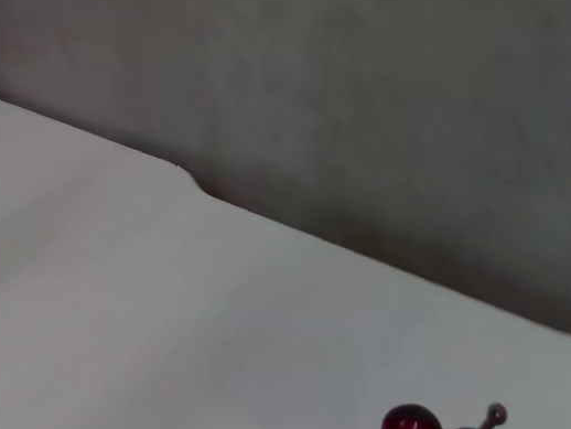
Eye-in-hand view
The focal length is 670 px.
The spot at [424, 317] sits 46.9 cm from the camera.
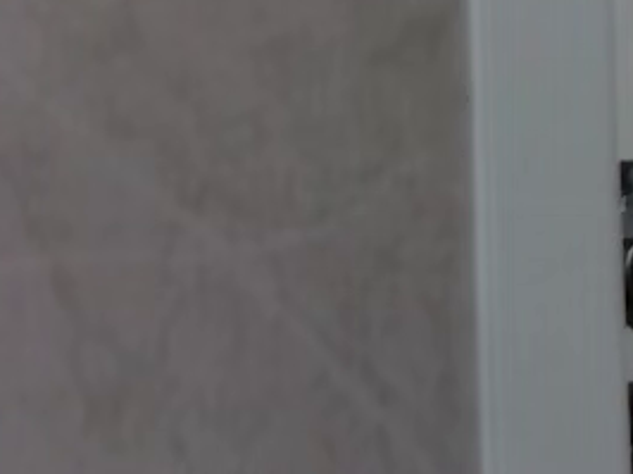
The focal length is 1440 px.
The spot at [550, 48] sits 55.7 cm from the camera.
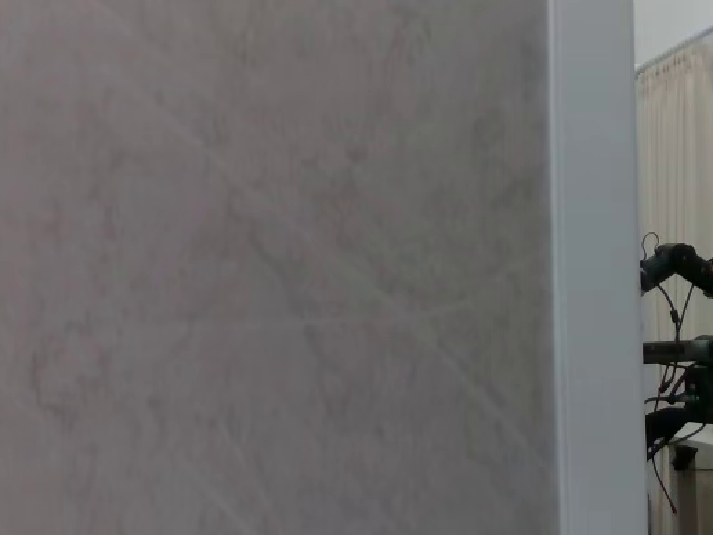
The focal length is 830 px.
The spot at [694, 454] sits 263.3 cm from the camera.
